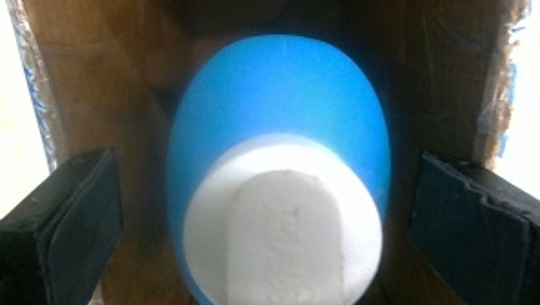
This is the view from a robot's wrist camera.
How far is the surface at 162,117 to the surface at 44,113? Tell me briefly.
Answer: Approximately 80 millimeters.
What depth would a depth sensor at the camera report for the surface at 44,113? Answer in a sentence.
Answer: It's roughly 85 millimeters from the lens.
How far away from the viewer does the surface at 162,117 sit? Answer in a sentence.
Answer: It's roughly 165 millimeters from the lens.
